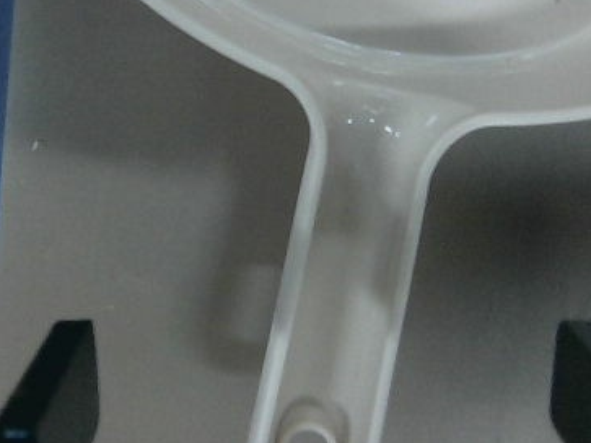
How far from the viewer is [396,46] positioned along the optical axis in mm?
232

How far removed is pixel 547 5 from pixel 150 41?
12.6 centimetres

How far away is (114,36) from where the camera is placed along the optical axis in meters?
0.243

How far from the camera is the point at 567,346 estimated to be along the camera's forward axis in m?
0.141

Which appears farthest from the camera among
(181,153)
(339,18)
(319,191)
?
(181,153)

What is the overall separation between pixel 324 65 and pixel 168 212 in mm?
76

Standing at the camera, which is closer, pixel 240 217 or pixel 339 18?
pixel 339 18

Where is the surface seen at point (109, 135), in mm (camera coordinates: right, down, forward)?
(-62, -29, 248)

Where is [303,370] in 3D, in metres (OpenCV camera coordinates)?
(0.002, 0.040, 0.206)

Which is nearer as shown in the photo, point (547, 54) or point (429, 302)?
point (547, 54)

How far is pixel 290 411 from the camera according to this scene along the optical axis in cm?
20.6

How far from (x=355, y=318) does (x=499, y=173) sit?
0.270 ft

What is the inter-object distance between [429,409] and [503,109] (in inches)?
4.46

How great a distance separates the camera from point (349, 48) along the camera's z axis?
23.0 centimetres

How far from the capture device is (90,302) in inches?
10.12

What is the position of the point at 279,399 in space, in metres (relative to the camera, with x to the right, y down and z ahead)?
(-0.004, 0.048, 0.206)

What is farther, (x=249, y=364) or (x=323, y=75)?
(x=249, y=364)

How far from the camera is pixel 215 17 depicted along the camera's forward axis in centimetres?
21.5

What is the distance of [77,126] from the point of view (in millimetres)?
247

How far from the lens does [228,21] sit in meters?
0.218

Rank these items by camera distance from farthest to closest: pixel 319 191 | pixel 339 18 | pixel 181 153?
pixel 181 153 > pixel 339 18 > pixel 319 191

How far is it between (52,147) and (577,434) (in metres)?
0.183
